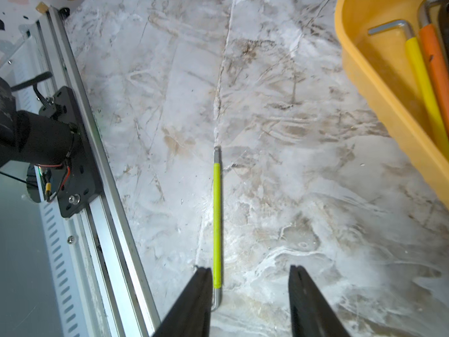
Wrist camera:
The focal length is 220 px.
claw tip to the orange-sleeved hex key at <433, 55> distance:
23.8cm
